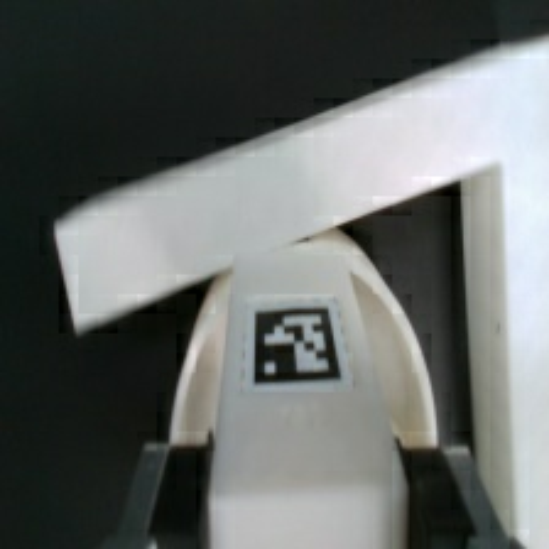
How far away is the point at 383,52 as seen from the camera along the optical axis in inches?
6.18

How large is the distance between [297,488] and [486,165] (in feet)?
0.34

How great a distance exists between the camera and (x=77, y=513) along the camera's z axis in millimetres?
176

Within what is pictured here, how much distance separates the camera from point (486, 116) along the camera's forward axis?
134 millimetres

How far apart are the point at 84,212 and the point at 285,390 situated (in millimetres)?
82

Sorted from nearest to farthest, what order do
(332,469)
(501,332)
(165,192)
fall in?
(332,469)
(165,192)
(501,332)

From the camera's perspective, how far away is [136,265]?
13.1cm

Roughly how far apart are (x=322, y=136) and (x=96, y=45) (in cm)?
9.0

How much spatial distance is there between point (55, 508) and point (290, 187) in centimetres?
13.6

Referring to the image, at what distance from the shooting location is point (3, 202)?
15.5cm

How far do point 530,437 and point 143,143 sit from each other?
167 mm

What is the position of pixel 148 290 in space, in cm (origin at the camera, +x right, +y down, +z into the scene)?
(-4.4, 0.4, 13.2)

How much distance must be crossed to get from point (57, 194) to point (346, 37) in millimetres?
121

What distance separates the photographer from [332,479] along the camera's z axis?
71mm

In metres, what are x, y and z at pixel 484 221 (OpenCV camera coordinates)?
(0.081, -0.011, 0.152)

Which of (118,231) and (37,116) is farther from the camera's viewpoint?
(37,116)

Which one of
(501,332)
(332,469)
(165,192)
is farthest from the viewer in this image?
(501,332)

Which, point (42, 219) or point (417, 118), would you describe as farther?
point (42, 219)

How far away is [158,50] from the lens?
15.1 cm

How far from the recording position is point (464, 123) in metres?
0.13

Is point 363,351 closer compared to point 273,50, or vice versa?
point 363,351

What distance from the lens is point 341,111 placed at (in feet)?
0.44

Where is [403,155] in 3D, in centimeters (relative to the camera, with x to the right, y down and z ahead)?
(4.3, -2.2, 13.3)
